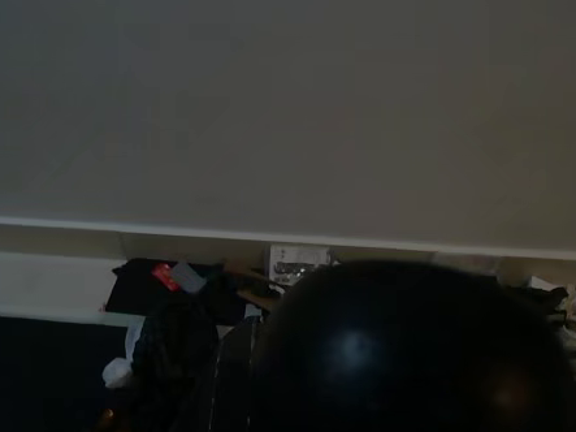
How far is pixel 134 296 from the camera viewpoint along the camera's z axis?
2.975ft

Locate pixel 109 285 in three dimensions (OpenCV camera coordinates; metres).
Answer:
(-0.315, 0.124, 0.922)

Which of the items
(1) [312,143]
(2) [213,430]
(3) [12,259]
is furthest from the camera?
(3) [12,259]

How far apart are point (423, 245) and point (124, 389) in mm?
533

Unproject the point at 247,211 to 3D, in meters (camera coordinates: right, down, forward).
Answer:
(-0.067, -0.006, 0.882)

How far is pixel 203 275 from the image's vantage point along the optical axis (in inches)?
37.18

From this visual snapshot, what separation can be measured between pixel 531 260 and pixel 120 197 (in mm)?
700

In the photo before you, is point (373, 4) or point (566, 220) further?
point (566, 220)

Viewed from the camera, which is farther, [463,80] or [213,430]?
[463,80]

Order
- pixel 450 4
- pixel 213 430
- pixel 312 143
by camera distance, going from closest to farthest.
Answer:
pixel 213 430
pixel 450 4
pixel 312 143

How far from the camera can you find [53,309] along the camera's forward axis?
2.902ft

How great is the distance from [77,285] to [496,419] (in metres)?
0.943

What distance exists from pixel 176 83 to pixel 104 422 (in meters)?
0.453

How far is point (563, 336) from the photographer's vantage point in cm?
85.0

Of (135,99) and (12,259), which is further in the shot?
(12,259)

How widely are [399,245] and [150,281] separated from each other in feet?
1.445

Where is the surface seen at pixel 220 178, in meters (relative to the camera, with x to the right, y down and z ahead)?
(-0.106, -0.057, 0.837)

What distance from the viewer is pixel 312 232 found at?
90.4 centimetres

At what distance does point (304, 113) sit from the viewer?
74.5 cm

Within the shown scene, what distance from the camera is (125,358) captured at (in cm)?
82.1

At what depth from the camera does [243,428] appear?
7.1 centimetres

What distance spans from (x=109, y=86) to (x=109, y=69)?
0.083ft

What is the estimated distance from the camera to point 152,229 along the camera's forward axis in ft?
3.019
